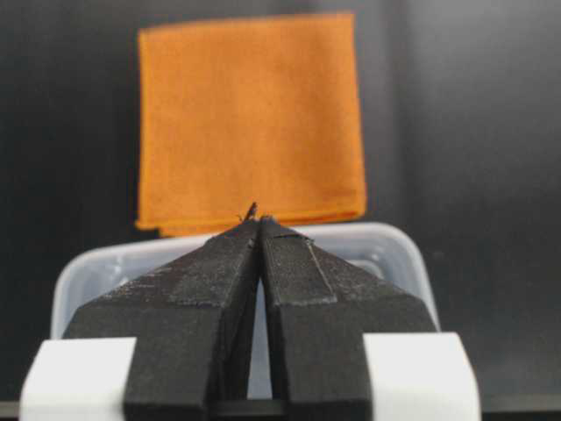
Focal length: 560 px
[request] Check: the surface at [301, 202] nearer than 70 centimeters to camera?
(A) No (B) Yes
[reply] B
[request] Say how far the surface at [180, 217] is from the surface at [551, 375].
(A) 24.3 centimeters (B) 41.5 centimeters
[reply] A
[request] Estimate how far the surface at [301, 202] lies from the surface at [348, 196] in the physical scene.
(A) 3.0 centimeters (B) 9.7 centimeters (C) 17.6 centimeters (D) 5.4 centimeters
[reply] A
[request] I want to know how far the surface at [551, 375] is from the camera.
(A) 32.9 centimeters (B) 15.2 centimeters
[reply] A
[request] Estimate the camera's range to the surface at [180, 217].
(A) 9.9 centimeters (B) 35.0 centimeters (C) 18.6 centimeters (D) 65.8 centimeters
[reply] B
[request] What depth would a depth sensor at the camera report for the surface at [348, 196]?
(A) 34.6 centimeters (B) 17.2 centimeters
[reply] A
